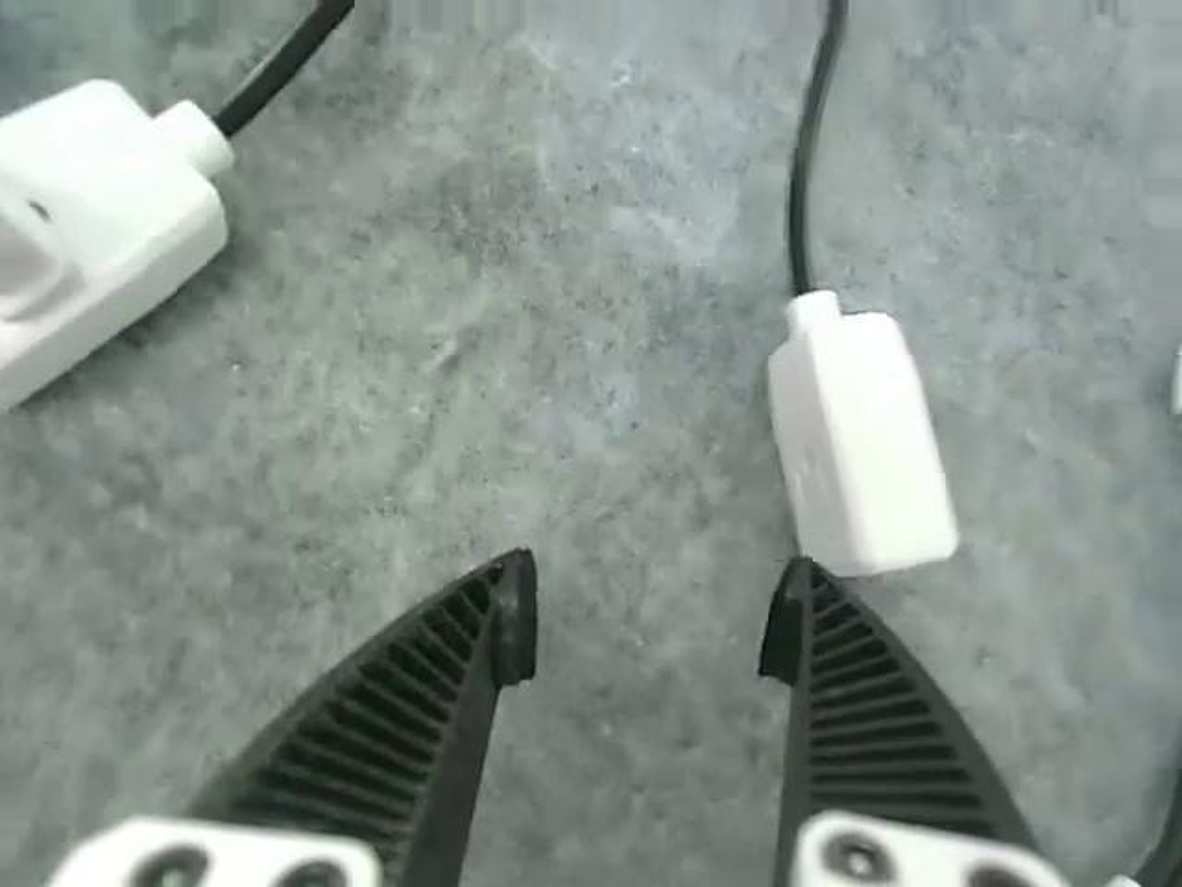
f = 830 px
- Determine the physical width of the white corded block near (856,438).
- around 1.2 in
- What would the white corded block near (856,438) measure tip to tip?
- around 2.3 in
